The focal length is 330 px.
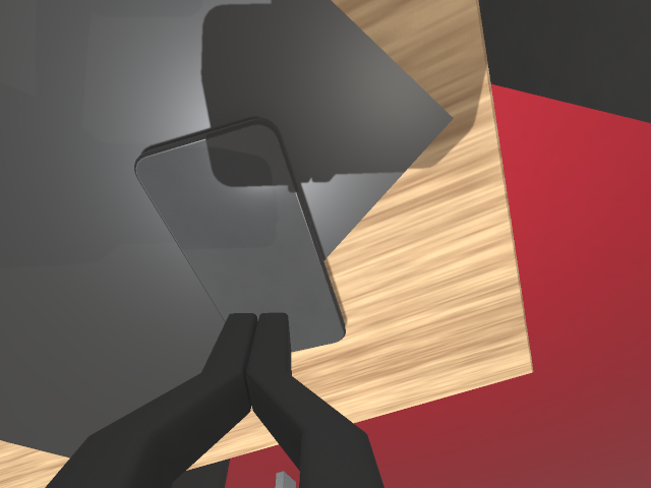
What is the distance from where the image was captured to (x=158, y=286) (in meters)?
0.212

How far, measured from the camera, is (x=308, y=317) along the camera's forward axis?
221 mm

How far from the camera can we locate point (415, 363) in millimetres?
269

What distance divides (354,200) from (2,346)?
269 mm

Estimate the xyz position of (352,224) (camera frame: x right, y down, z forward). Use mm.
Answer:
(16, -12, 194)

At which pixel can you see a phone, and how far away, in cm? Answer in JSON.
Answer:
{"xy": [245, 227], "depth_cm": 18.3}

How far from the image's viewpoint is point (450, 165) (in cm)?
18.1

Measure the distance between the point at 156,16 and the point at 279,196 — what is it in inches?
3.61

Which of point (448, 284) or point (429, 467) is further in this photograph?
point (429, 467)

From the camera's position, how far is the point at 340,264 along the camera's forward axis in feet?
0.699

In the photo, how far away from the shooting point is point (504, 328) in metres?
0.252

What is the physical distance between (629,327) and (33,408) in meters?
2.219

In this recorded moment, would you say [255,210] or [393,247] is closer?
[255,210]

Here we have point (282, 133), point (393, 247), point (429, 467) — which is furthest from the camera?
point (429, 467)

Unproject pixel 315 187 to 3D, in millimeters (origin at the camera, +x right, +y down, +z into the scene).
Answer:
(-5, -31, 181)

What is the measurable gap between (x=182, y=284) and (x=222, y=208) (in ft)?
0.223

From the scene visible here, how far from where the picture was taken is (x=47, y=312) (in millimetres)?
220

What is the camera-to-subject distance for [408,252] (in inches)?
8.28
